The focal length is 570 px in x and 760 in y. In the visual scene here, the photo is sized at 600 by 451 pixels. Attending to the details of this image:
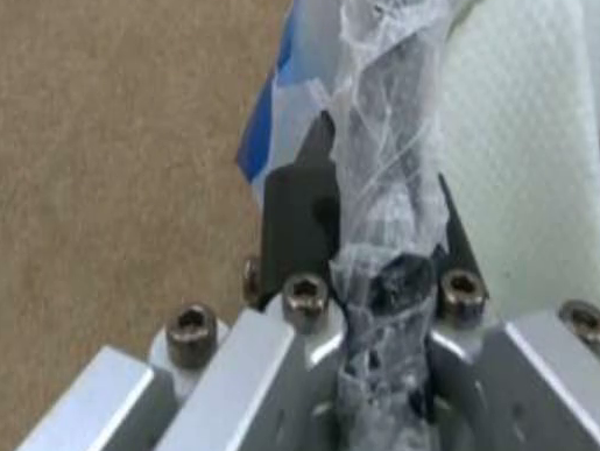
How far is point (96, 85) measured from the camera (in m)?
0.440

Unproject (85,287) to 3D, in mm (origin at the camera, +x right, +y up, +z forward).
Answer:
(-151, -32, 399)

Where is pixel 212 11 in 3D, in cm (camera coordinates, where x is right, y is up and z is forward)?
(-7.6, 14.1, 48.5)

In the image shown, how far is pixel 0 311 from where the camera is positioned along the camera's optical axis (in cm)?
38.1

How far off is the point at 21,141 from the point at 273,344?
1.276 ft

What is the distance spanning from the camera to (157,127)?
444 millimetres

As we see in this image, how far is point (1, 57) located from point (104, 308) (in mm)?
171

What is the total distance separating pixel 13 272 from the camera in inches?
15.33

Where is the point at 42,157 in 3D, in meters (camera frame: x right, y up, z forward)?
(-0.191, 0.038, 0.415)

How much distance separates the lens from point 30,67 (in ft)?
1.413

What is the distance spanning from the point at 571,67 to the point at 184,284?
1.044 feet

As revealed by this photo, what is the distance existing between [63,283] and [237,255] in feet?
0.407

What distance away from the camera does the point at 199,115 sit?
0.455m

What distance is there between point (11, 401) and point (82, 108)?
6.56 inches

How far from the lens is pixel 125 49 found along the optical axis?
0.454 meters

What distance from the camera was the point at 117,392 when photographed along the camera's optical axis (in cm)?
8.2

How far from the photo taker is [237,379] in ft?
0.272
